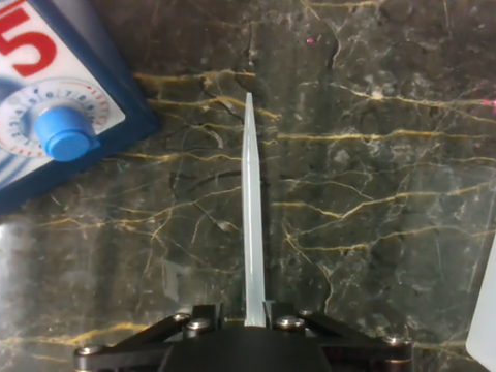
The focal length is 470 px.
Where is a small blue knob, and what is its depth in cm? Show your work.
Position in the image: (64, 129)
Edges: (53, 107), (78, 157)
Apparent size = √((78 − 53)² + (157 − 107)²) = 56 px
Real size ≈ 2.3 cm
Depth = focal length × real size ÷ apparent size = 470 × 2.3 ÷ 56 = 19.3 cm
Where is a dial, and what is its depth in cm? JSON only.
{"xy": [73, 94], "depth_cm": 20.0}
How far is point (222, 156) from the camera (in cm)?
27.7
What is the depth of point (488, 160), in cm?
28.5
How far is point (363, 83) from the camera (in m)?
0.282
